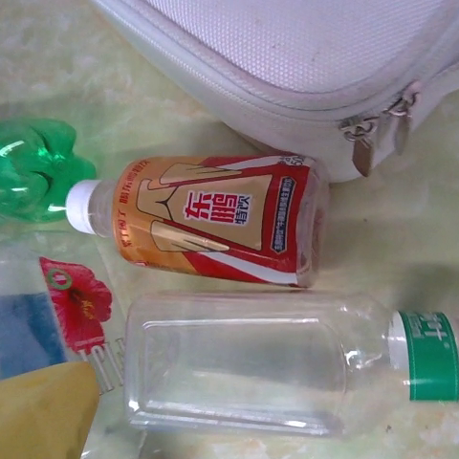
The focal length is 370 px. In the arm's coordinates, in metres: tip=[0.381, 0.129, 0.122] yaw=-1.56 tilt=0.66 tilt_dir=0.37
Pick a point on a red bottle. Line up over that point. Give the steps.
Red bottle: pixel (209, 220)
Where the gripper would land: (318, 346)
Offset right in the image ≈ -0.042 m
Offset up in the image ≈ 0.051 m
Image right, in the arm's axes = (cos(yaw), sin(yaw)) = (cos(-1.56), sin(-1.56)) = (0.011, -1.000)
Image up, in the arm's axes = (-sin(yaw), cos(yaw)) = (1.000, 0.011)
Move = offset right × image right + offset up × image up = -0.042 × (0.011, -1.000) + 0.051 × (1.000, 0.011) = (0.051, 0.043) m
New position = tip + move = (0.381, 0.129) + (0.051, 0.043) = (0.432, 0.172) m
Distance to move = √(0.051² + 0.043²) = 0.067 m
Lined up to begin with (within 0.02 m)? 0.067 ≥ 0.02, so no
